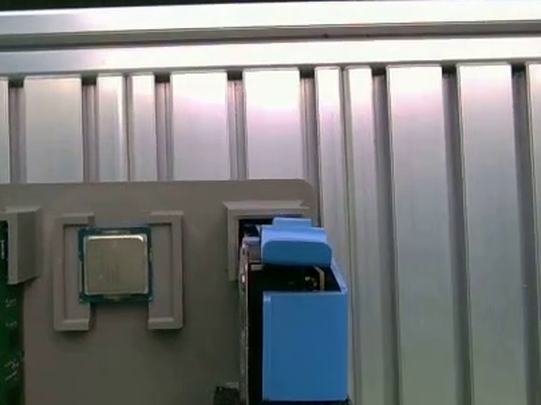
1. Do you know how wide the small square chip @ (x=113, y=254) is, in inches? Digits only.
1.3
